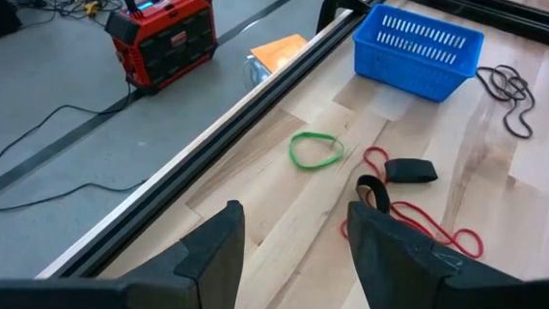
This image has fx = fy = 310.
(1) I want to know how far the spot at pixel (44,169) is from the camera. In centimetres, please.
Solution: 132.6
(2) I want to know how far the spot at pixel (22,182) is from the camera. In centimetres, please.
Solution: 128.3
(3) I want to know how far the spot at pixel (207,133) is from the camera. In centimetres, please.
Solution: 35.8
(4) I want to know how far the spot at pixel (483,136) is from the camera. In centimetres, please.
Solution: 38.8
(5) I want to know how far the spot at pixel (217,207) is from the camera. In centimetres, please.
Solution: 31.3
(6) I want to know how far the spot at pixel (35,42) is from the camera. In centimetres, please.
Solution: 189.3
